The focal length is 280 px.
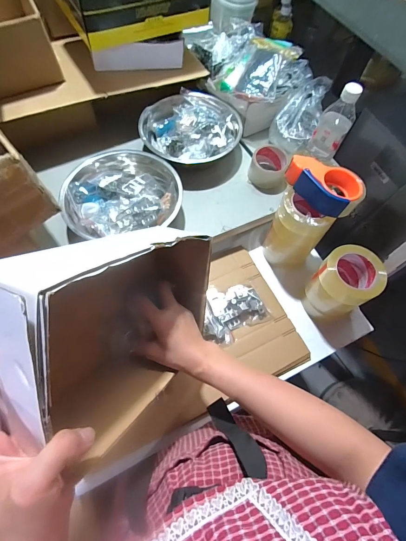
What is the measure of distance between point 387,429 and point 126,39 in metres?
1.564

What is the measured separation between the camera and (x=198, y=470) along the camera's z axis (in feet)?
1.143

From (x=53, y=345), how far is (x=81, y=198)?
36.0cm

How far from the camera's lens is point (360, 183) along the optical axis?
526 mm

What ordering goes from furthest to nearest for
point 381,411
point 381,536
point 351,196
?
point 381,411, point 351,196, point 381,536

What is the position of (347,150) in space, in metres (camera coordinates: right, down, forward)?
(0.443, -0.370, 0.869)

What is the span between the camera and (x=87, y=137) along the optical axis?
0.782m

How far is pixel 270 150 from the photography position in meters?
0.715

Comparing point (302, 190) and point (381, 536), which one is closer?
point (381, 536)

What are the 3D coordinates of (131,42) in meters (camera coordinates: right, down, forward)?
(-0.165, -0.524, 0.650)

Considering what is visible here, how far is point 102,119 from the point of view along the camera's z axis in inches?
30.47

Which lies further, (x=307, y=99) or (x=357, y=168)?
(x=357, y=168)

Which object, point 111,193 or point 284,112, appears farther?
point 284,112

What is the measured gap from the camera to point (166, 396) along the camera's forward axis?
57.1cm

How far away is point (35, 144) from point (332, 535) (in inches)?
34.99

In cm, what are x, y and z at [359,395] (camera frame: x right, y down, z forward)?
(67.2, 53.5, 121.4)

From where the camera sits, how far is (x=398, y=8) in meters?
0.485

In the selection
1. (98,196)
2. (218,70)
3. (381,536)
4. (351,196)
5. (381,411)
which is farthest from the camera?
(381,411)

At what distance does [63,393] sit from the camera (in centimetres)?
35.9

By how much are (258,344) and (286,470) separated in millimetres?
292

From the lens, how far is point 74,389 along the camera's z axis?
367 mm

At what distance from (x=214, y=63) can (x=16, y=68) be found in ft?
1.645

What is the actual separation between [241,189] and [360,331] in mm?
447
